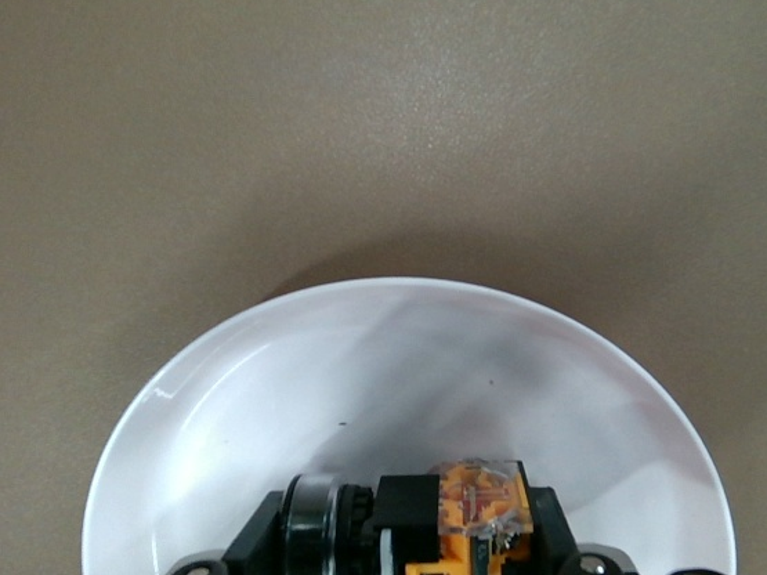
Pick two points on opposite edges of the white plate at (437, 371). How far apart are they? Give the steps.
True size: about 16.1 cm
Opposite edges: (111, 439), (691, 427)
Apparent size = sqrt((691 - 111)^2 + (439 - 427)^2) = 580 px
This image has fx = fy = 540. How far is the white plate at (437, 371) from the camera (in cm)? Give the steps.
Distance = focal length * true size / apparent size = 540 * 16.1 / 580 = 15.0 cm
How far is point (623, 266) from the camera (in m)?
0.155
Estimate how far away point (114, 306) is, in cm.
15.9
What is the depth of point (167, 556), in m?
0.168
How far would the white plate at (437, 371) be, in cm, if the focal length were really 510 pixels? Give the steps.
Distance = focal length * true size / apparent size = 510 * 16.1 / 580 = 14.2 cm
